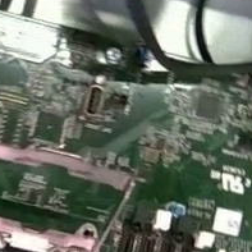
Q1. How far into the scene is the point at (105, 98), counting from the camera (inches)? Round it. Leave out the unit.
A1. 10

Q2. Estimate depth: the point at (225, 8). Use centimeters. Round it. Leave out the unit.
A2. 29

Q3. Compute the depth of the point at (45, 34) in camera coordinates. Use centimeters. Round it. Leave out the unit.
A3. 25

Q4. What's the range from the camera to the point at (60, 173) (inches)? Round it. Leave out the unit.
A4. 10

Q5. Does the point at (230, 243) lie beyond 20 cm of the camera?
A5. Yes.

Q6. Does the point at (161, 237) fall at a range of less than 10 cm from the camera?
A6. No.

